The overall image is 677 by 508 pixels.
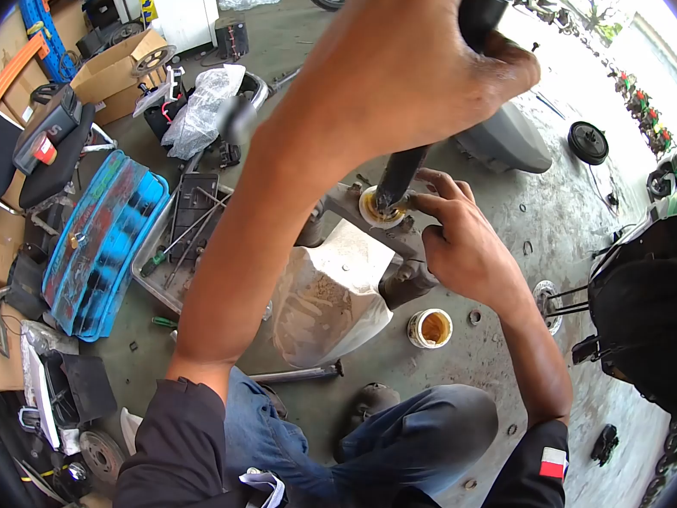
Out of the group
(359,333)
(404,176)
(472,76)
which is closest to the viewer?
(472,76)

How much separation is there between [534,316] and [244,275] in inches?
9.74

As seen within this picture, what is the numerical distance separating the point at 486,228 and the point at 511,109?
0.869m

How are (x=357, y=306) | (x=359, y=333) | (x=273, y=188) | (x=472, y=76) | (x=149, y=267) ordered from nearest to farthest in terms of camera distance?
(x=472, y=76)
(x=273, y=188)
(x=357, y=306)
(x=359, y=333)
(x=149, y=267)

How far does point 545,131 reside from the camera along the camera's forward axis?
1.136 meters

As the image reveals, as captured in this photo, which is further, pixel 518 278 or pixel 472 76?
pixel 518 278

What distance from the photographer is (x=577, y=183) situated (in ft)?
3.406

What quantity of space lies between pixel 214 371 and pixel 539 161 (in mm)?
1179

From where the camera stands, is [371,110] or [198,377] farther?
[198,377]

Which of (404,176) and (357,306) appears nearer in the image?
(404,176)

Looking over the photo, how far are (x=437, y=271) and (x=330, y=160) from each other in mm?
158

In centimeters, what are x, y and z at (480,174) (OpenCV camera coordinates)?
(55.1, -30.8, 89.1)

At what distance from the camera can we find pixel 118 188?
53.4 cm

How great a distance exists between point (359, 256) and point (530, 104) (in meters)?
1.791

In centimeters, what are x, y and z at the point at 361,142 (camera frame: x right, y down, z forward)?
(0.9, -4.5, 10.1)

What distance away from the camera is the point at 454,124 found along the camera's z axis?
3.62 inches

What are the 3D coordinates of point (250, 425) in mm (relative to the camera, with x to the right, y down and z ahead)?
(-106, 207, 257)

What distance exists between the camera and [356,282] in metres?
0.417

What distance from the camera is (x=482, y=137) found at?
0.701 meters

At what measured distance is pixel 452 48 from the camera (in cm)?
7.0

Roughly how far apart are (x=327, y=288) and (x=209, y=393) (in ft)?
0.794

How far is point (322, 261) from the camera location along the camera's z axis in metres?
0.417

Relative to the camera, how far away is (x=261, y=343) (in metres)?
0.648
